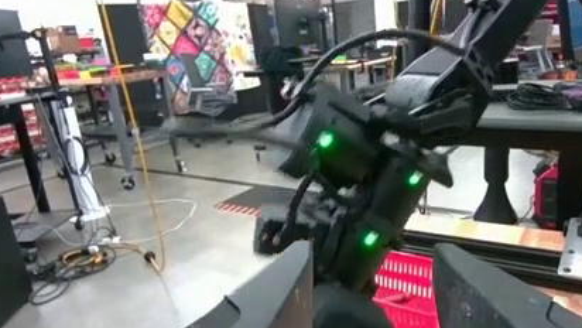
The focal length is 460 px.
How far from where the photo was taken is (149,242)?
307.2cm

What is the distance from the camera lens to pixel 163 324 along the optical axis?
6.977ft

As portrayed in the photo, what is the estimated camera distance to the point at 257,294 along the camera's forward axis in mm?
76

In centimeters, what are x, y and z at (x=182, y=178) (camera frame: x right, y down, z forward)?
(-101.1, 14.5, 443.6)

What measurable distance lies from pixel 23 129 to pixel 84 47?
7.675ft

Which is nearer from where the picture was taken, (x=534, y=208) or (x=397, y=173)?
(x=397, y=173)

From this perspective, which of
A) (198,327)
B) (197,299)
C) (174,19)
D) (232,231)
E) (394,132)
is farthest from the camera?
(174,19)

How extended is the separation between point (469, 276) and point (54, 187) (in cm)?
435.3

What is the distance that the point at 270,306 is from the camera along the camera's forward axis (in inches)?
2.81

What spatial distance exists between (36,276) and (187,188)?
1.59 m

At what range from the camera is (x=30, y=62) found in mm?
3209

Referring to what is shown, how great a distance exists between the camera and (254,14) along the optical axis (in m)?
4.69

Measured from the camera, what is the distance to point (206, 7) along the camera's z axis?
5627mm

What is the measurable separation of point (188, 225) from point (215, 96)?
2.66 metres

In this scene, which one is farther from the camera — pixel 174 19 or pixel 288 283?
pixel 174 19

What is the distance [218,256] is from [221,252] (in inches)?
2.46

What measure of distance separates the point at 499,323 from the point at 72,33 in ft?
19.38

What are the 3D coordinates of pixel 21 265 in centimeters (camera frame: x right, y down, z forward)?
(-138.4, 52.5, 246.3)

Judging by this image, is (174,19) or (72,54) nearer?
(72,54)

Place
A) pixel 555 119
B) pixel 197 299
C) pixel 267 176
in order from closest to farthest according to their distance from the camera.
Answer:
pixel 555 119
pixel 197 299
pixel 267 176

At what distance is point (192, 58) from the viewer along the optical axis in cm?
562.9

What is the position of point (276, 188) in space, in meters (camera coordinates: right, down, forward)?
(-0.116, 0.209, 3.839)

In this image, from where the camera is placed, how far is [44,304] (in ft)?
7.97
